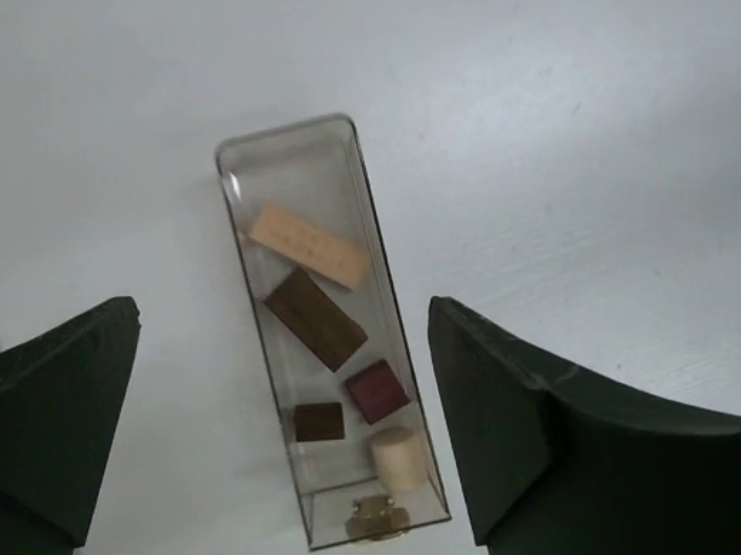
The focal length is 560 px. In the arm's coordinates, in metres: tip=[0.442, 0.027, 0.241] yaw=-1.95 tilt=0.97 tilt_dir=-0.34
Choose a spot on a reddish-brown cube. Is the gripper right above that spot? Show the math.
Reddish-brown cube: at (376, 389)
Where the gripper would land: (311, 299)
Gap right in the picture ≈ 0.040 m
Gap up in the picture ≈ -0.057 m
Picture right, in the arm's axes = (cos(yaw), sin(yaw)) = (cos(-1.95), sin(-1.95)) = (-0.370, -0.929)
Picture up, in the arm's axes = (-sin(yaw), cos(yaw)) = (0.929, -0.370)
Move = gap right × picture right + gap up × picture up = 0.040 × (-0.370, -0.929) + (-0.057) × (0.929, -0.370) = (-0.068, -0.016) m
New position = tip + move = (0.442, 0.027) + (-0.068, -0.016) = (0.374, 0.011) m
Length of the move = √((-0.068)² + (-0.016)²) = 0.070 m
Lined up (within 0.02 m)? 0.070 ≥ 0.02, so no
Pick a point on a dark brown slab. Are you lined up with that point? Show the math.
Dark brown slab: at (318, 319)
Where the gripper would land: (311, 299)
Gap right in the picture ≈ 0.004 m
Gap up in the picture ≈ -0.012 m
Picture right, in the arm's axes = (cos(yaw), sin(yaw)) = (cos(-1.95), sin(-1.95)) = (-0.370, -0.929)
Picture up, in the arm's axes = (-sin(yaw), cos(yaw)) = (0.929, -0.370)
Move = gap right × picture right + gap up × picture up = 0.004 × (-0.370, -0.929) + (-0.012) × (0.929, -0.370) = (-0.013, 0.001) m
New position = tip + move = (0.442, 0.027) + (-0.013, 0.001) = (0.429, 0.028) m
Length of the move = √((-0.013)² + 0.001²) = 0.013 m
Lined up (within 0.02 m)? 0.013 < 0.02, so yes
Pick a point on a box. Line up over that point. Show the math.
Box: at (242, 168)
Where the gripper would land: (311, 299)
Gap right in the picture ≈ -0.045 m
Gap up in the picture ≈ 0.085 m
Picture right, in the arm's axes = (cos(yaw), sin(yaw)) = (cos(-1.95), sin(-1.95)) = (-0.370, -0.929)
Picture up, in the arm's axes = (-sin(yaw), cos(yaw)) = (0.929, -0.370)
Move = gap right × picture right + gap up × picture up = -0.045 × (-0.370, -0.929) + 0.085 × (0.929, -0.370) = (0.096, 0.010) m
New position = tip + move = (0.442, 0.027) + (0.096, 0.010) = (0.538, 0.037) m
Length of the move = √(0.096² + 0.010²) = 0.097 m
Lined up to begin with (within 0.02 m)? 0.097 ≥ 0.02, so no
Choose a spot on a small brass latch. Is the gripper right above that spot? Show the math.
Small brass latch: at (374, 518)
Where the gripper would land: (311, 299)
Gap right in the picture ≈ 0.036 m
Gap up in the picture ≈ -0.132 m
Picture right, in the arm's axes = (cos(yaw), sin(yaw)) = (cos(-1.95), sin(-1.95)) = (-0.370, -0.929)
Picture up, in the arm's axes = (-sin(yaw), cos(yaw)) = (0.929, -0.370)
Move = gap right × picture right + gap up × picture up = 0.036 × (-0.370, -0.929) + (-0.132) × (0.929, -0.370) = (-0.136, 0.015) m
New position = tip + move = (0.442, 0.027) + (-0.136, 0.015) = (0.306, 0.042) m
Length of the move = √((-0.136)² + 0.015²) = 0.137 m
Lined up (within 0.02 m)? 0.137 ≥ 0.02, so no
